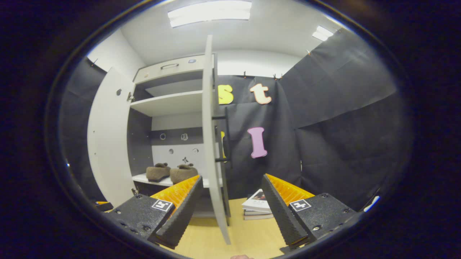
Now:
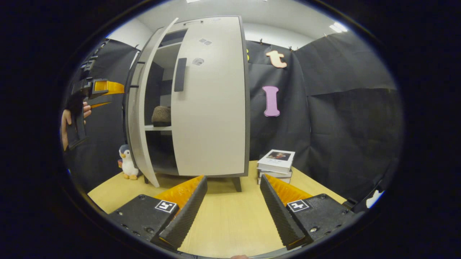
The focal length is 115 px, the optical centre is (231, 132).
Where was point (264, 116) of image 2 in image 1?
[251, 158]
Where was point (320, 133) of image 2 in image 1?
[311, 164]
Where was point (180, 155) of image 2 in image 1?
hidden
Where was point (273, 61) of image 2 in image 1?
[258, 97]
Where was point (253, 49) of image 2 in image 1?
[237, 85]
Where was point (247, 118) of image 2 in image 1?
[224, 179]
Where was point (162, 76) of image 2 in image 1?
[151, 126]
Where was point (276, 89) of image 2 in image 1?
[261, 129]
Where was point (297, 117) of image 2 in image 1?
[286, 152]
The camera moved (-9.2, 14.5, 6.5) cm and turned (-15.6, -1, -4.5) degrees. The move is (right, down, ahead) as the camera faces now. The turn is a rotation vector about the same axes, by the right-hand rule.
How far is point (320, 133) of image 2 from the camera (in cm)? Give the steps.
Same point in image 1: (311, 164)
Lens distortion: too large to triangulate
Depth by eye ≈ 84.0 cm
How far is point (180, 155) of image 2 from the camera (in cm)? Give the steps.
Same point in image 1: hidden, so can't triangulate
Depth by eye ≈ 38.2 cm
